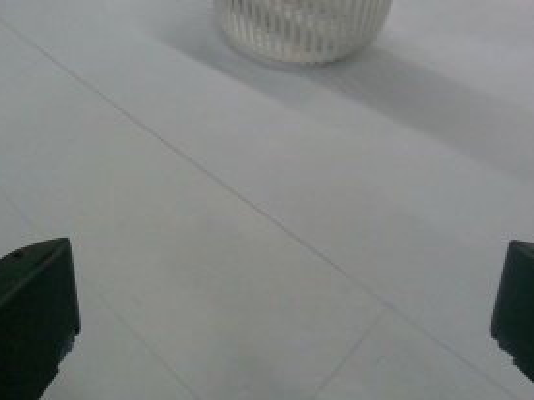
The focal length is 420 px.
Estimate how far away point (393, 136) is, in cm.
25.2
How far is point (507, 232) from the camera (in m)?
0.215
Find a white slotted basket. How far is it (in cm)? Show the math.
Position in the image: (293, 31)
Edge pixels: (225, 31), (378, 31)
Span in the image = 378 - 225 = 153 px
True span ≈ 10.4 cm
Depth = focal length × true span / span in the image = 420 × 10.4 / 153 = 28.5 cm
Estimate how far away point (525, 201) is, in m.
0.223
